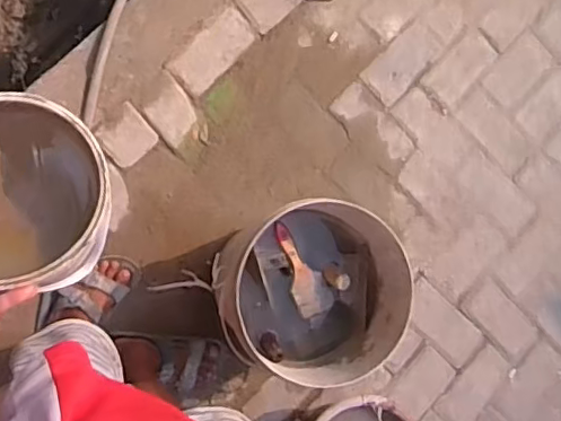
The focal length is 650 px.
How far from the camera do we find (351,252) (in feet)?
3.977

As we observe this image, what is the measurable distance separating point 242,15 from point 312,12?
162 mm

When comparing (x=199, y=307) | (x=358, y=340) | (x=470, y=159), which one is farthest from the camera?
(x=470, y=159)

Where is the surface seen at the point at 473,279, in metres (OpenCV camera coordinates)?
(0.427, 0.152, 1.470)

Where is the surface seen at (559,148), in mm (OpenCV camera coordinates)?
(639, -143, 1521)

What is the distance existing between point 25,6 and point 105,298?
2.483 ft

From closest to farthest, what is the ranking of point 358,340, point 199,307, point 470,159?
point 358,340
point 199,307
point 470,159

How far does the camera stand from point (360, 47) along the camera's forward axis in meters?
1.426

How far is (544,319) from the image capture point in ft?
4.927

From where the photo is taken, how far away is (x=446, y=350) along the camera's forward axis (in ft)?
4.713

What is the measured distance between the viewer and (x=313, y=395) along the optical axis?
1.368 meters

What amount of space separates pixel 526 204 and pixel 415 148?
0.282m

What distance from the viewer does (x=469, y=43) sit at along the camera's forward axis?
150.2 cm

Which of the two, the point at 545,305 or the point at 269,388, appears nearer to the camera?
the point at 269,388

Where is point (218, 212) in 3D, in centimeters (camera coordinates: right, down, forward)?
(-13.0, 0.5, 135.4)

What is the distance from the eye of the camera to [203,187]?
4.410 ft

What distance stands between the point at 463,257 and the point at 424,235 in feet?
0.331

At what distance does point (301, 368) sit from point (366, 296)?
178 mm

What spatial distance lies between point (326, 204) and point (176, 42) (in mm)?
479

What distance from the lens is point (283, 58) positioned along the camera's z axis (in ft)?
4.553

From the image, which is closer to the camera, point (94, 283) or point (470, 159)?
point (94, 283)

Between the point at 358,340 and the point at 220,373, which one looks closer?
the point at 358,340

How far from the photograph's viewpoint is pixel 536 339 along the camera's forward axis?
149.4cm
